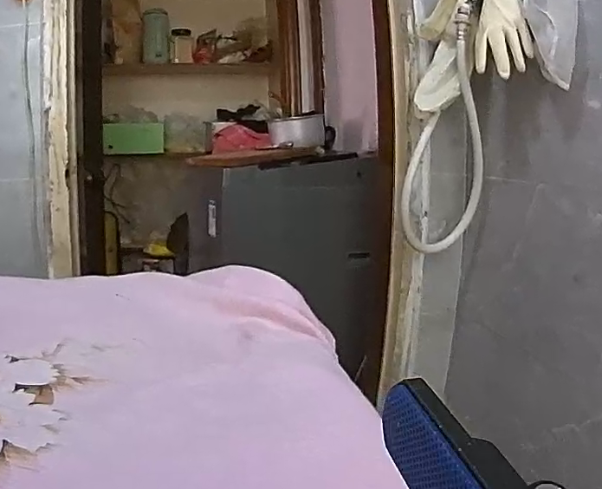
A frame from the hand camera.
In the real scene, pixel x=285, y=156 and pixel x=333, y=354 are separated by 103.7 centimeters, point to point.
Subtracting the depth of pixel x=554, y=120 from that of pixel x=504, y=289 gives 17.3 centimeters.
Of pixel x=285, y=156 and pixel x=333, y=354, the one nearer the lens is pixel x=333, y=354.
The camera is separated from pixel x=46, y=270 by 93.3 centimeters.
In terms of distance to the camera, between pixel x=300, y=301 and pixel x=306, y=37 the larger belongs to pixel x=306, y=37.
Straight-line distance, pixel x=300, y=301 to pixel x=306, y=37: 182.9 centimeters.
